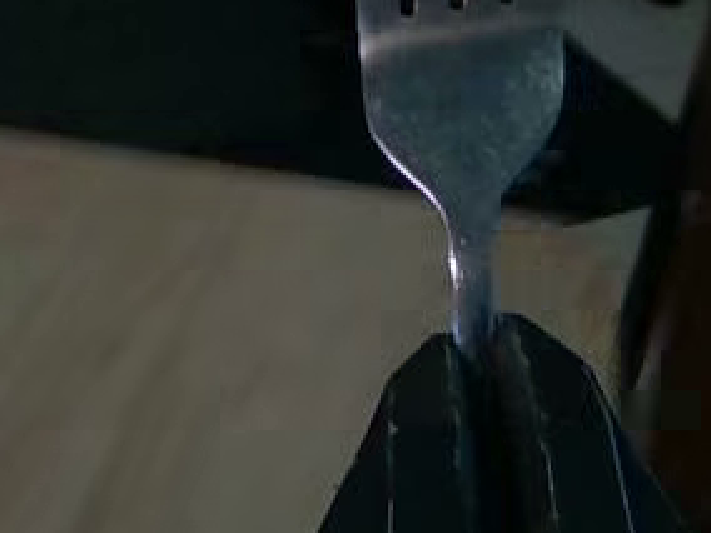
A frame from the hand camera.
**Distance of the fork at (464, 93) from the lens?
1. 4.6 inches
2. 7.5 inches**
1. 4.6 inches

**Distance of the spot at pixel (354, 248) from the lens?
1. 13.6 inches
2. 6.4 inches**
1. 13.6 inches

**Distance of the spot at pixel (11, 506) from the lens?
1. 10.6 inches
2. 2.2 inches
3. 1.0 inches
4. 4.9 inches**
1. 10.6 inches

